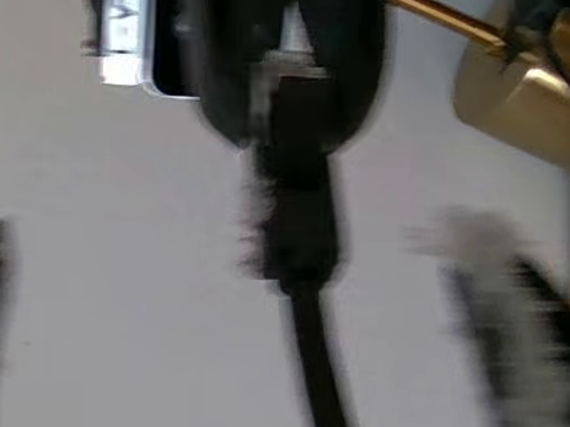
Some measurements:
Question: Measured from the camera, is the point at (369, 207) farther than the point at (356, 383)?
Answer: yes

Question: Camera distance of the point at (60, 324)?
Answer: 16.1 in

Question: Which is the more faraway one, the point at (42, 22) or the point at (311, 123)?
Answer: the point at (42, 22)

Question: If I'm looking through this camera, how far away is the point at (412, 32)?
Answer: 25.7 in

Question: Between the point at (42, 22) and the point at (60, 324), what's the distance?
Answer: 8.4 in

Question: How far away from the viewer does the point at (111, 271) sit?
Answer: 17.2 in

